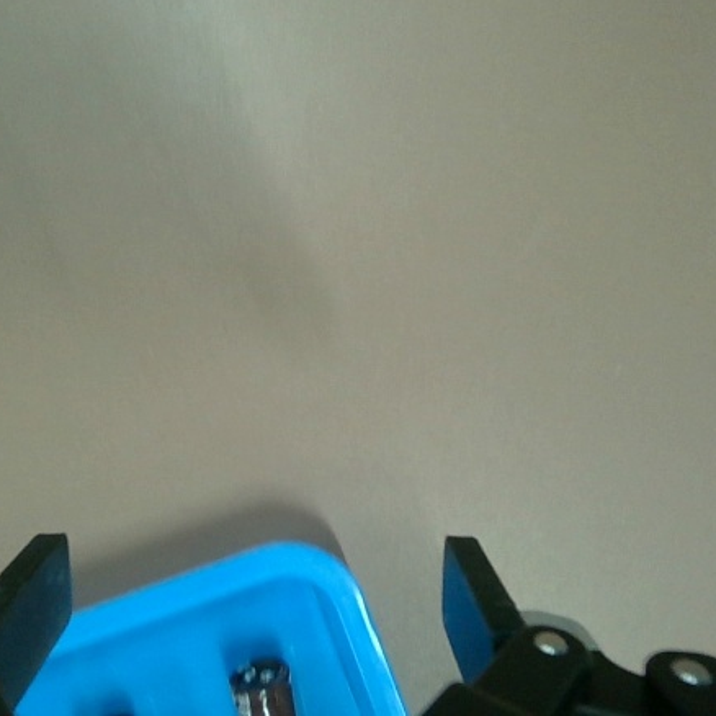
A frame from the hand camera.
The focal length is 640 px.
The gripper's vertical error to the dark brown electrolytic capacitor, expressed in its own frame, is 11.8 centimeters down.
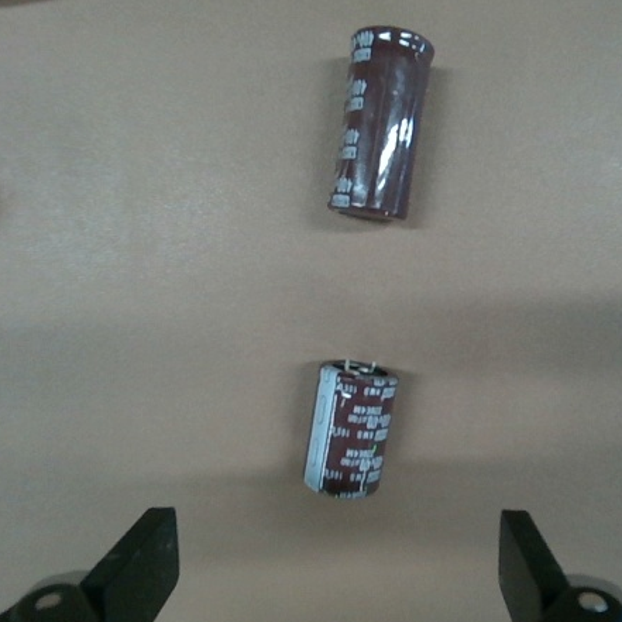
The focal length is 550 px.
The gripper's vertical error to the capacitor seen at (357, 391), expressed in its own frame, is 3.9 centimeters up.
